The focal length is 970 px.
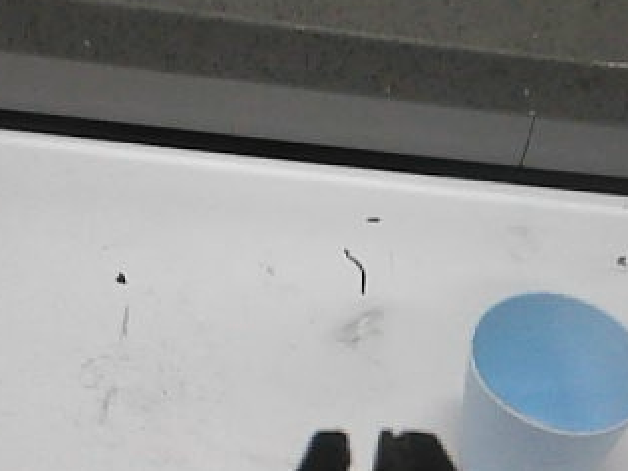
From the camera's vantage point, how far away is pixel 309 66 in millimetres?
553

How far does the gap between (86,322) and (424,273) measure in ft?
0.59

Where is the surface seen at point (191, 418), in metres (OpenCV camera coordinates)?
(-0.057, 0.085, 0.457)

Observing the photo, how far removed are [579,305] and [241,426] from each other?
165 mm

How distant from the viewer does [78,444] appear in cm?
44.4

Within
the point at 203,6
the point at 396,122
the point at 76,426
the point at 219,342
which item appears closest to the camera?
the point at 76,426

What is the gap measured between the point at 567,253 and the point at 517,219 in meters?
0.04

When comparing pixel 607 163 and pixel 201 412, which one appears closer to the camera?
pixel 201 412

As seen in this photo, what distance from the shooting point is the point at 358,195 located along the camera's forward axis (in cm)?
58.0

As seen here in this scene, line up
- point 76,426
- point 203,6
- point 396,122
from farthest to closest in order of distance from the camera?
point 396,122 → point 203,6 → point 76,426

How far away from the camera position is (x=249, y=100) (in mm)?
577

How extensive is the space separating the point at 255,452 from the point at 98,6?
25.5 cm

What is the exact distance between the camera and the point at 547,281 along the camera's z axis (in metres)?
0.54

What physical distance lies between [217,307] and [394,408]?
10.8 centimetres

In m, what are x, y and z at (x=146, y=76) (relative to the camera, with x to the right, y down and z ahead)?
(-0.095, -0.090, 0.572)

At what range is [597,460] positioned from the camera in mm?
390

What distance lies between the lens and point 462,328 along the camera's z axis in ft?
1.67

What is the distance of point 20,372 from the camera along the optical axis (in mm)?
470

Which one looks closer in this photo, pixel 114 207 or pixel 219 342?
pixel 219 342

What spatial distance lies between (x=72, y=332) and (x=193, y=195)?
0.12 m

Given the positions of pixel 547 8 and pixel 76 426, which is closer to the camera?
pixel 76 426

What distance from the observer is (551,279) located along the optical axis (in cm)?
54.0

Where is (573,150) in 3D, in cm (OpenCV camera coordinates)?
(15.8, -5.2, 58.8)
